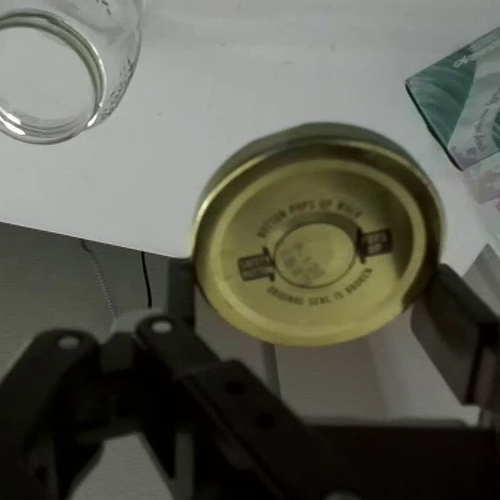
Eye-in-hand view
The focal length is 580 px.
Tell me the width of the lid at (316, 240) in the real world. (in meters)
roughly 0.063 m
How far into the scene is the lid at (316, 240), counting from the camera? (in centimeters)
roughly 15.0 cm
